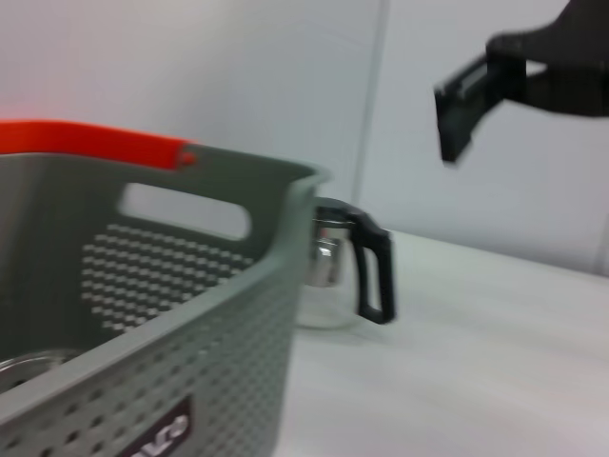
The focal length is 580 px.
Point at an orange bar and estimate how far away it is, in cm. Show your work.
Pixel: (96, 142)
Edges: (94, 157), (97, 124)
Apparent span = sqrt((97 - 94)^2 + (157 - 124)^2) = 33 px
Physical span: about 2.4 cm
Distance = focal length * physical span / apparent span = 580 * 2.4 / 33 = 42.2 cm
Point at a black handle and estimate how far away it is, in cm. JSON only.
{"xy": [384, 271], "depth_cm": 54.6}
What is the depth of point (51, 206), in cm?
44.9
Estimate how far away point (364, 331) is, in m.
0.587
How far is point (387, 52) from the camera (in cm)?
91.7
